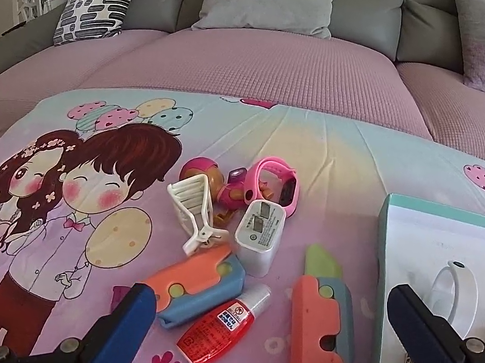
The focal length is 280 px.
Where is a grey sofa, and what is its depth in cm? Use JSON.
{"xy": [366, 12], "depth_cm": 69.3}
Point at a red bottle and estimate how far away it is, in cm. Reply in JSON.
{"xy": [221, 326], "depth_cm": 16.1}
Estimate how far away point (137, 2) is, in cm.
75.9
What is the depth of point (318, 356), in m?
0.151
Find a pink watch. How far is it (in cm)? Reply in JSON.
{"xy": [276, 185], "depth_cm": 25.8}
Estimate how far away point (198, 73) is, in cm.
46.5
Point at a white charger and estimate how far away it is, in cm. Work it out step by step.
Position in the image: (259, 235)
Endpoints: (244, 268), (272, 202)
Apparent size = √((272 - 244)² + (268 - 202)²) = 72 px
Real size ≈ 5.2 cm
Distance from the camera = focal length · real size / apparent size = 280 · 5.2 / 72 = 20.2 cm
